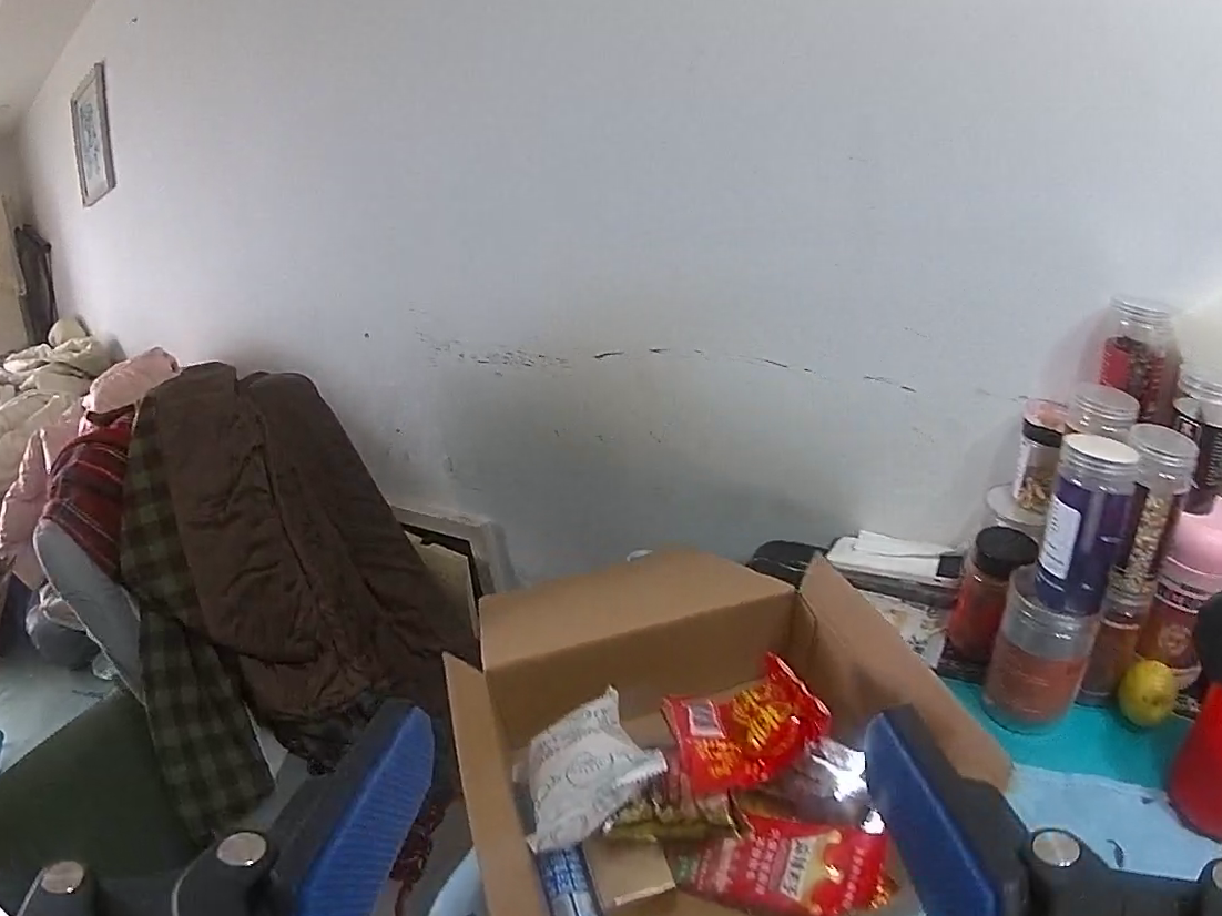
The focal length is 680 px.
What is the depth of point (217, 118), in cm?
89.8
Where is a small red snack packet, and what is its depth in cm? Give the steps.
Position in the image: (740, 739)
Endpoints: (681, 756), (814, 696)
Span in the image = √((814 − 681)² + (756 − 696)²) = 146 px
Real span ≈ 8.3 cm
Distance = focal length × real span ÷ span in the image = 680 × 8.3 ÷ 146 = 38.7 cm
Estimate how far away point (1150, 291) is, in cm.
44.1
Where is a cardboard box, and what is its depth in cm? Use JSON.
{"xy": [672, 624], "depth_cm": 46.8}
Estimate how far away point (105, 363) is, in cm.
152.0
